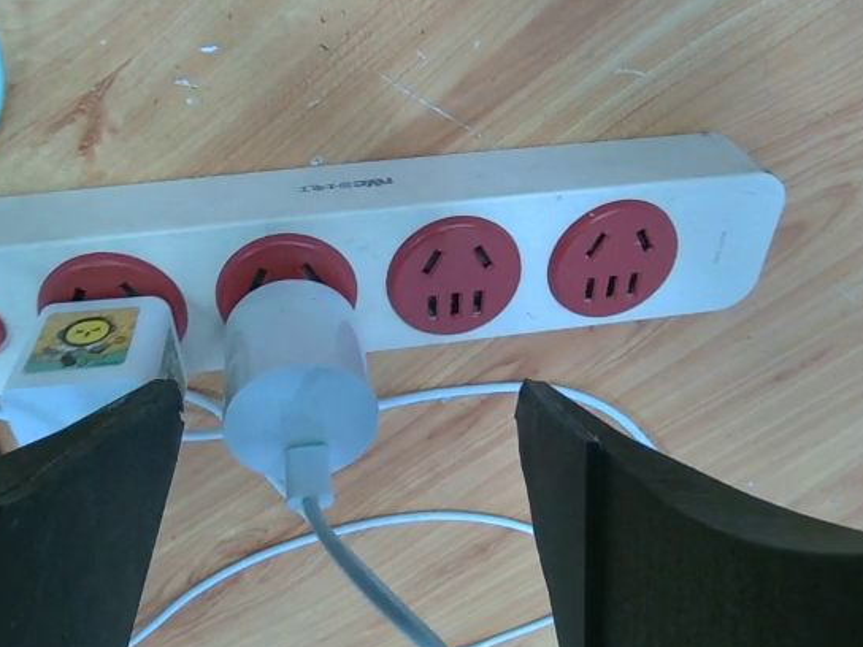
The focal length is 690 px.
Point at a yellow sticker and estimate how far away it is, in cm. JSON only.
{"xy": [83, 336], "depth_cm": 15.6}
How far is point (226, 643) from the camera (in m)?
0.323
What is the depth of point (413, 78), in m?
0.181
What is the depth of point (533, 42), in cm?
18.0
